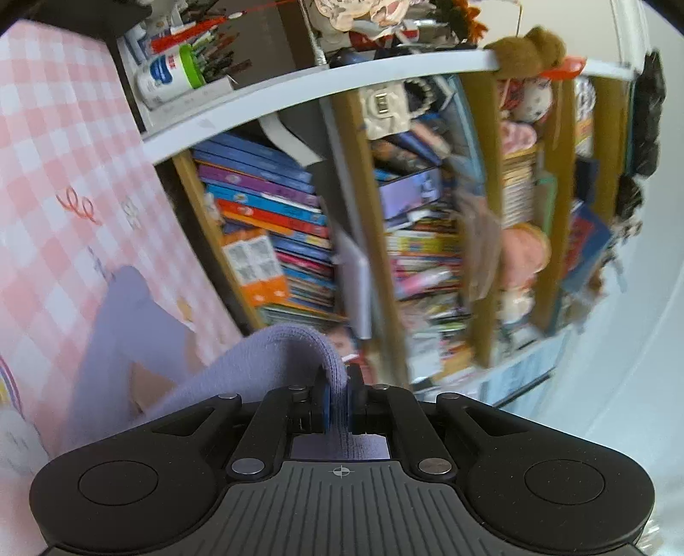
(1) Judging from the image, how far is the wooden bookshelf at x=372, y=240 from the point at x=224, y=280? Report lengths in centimeters. Digits only.
Solution: 31.1
